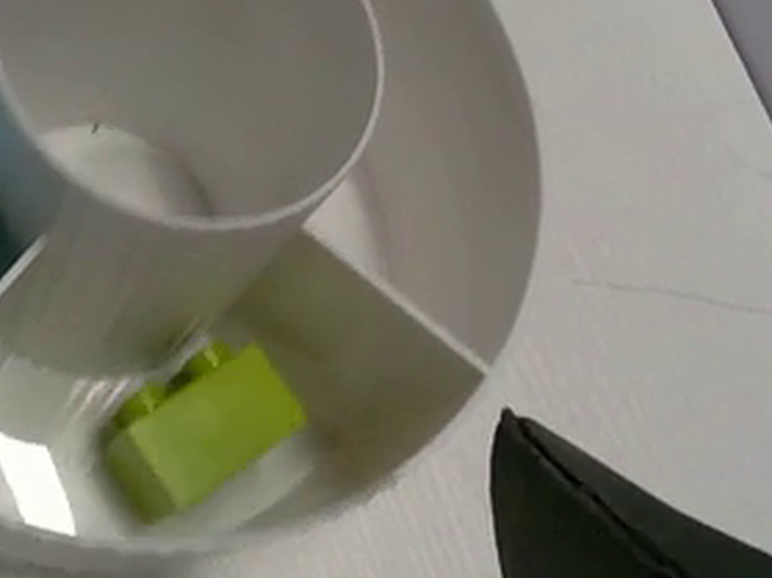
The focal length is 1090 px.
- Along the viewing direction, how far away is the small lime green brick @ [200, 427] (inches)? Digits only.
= 8.1
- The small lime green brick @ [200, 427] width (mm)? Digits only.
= 20
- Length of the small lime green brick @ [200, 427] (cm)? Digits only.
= 3.9
